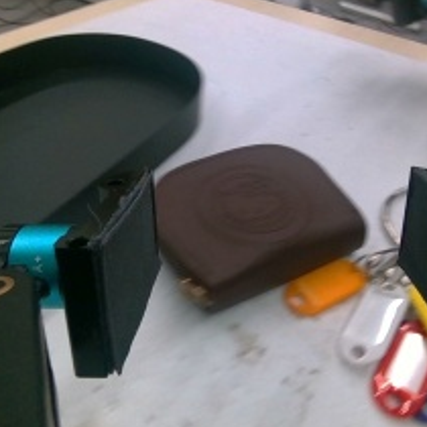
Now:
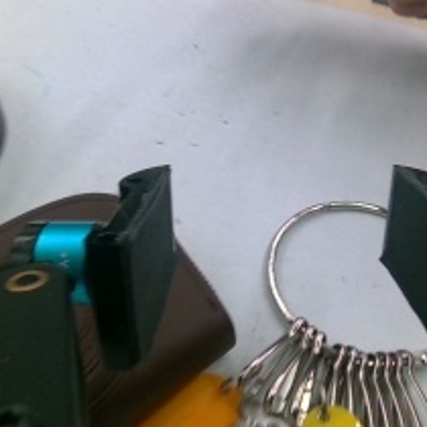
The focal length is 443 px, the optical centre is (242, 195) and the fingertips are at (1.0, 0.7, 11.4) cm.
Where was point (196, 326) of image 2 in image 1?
[339, 222]
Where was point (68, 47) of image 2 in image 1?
[236, 69]
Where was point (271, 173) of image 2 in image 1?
[383, 163]
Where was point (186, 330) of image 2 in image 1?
[331, 225]
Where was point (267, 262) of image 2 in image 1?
[381, 210]
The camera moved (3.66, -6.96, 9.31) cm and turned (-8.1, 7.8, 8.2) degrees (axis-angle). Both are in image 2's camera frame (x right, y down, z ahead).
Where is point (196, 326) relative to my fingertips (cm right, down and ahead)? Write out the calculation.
In image 1: (339, 222)
Lens distortion: small
Without the rotation = (339, 222) rotated by (8.1, -7.8, -8.2) degrees = (276, 150)
Disparity in y = 150 - 326 = -176 px
Pixels from centre = 150 - 195 = -45 px
Depth = (focal length · move down - pixels from centre · move ahead) / disparity = (443 · (-6.96) - (-45) · 9.31) / (-176) = (-3083.28 - (-418.95)) / (-176) = -2664.33 / (-176) = 15.1 cm
Right of the camera = (x - centre x) · depth / focal length = (196 - 242) · 15.1 / 443 = -1.6 cm
Down from the camera = (y - centre y) · depth / focal length = (326 - 195) · 15.1 / 443 = 4.5 cm
From the fingertips = (right, down, depth) - fingertips = (-1.6, 4.5, 15.1) - (1.0, 0.7, 11.4) = (-2.6, 3.8, 3.7) cm
Would the fingertips close on that exact spot? no
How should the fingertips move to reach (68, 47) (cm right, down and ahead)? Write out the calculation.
In image 1: (236, 69)
Lens distortion: small
Without the rotation = (236, 69) rotated by (8.1, -7.8, -8.2) degrees = (149, 3)
Disparity in x = 149 - 68 = 81 px
Pixels from centre = 149 - 242 = -93 px
Depth = (focal length · move right - pixels from centre · move ahead) / disparity = (443 · 3.66 - (-93) · 9.31) / 81 = (1621.38 - (-865.83)) / 81 = 2487.21 / 81 = 30.7 cm
Right of the camera = (x - centre x) · depth / focal length = (68 - 242) · 30.7 / 443 = -12.1 cm
Down from the camera = (y - centre y) · depth / focal length = (47 - 195) · 30.7 / 443 = -10.3 cm
From the fingertips = (right, down, depth) - fingertips = (-12.1, -10.3, 30.7) - (1.0, 0.7, 11.4) = (-13.1, -11.0, 19.3) cm
Would the fingertips close on that exact spot? no
